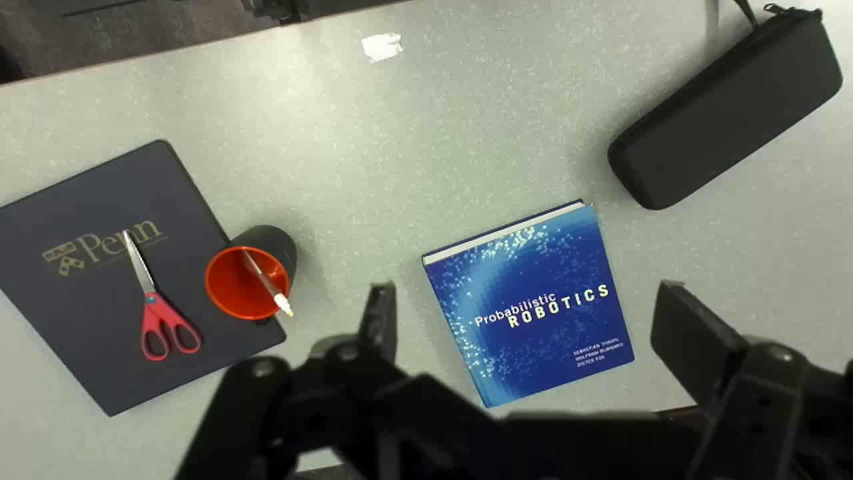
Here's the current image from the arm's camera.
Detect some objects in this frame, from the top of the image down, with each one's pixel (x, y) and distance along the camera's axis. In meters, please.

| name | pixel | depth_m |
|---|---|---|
| white tape piece | [383, 47] | 0.518 |
| black zippered case | [788, 67] | 0.497 |
| black Penn folder | [66, 269] | 0.581 |
| black and orange cup | [236, 290] | 0.572 |
| white pen | [279, 297] | 0.531 |
| blue book | [530, 305] | 0.602 |
| red scissors | [157, 311] | 0.605 |

